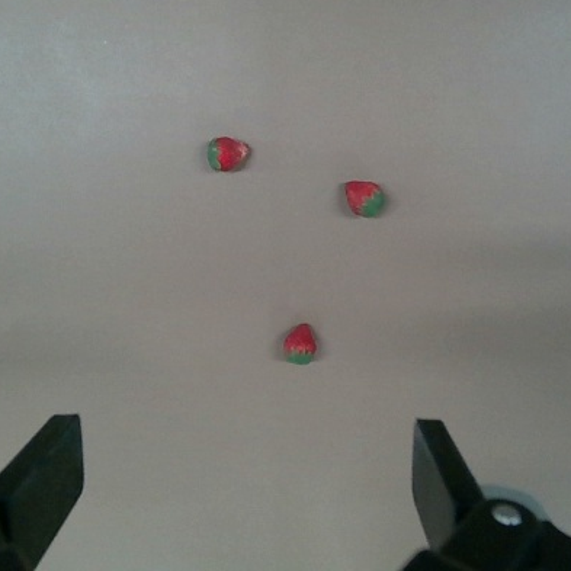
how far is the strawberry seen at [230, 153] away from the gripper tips About 0.371 m straight-line.
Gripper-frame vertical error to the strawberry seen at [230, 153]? It's 0.083 m up.
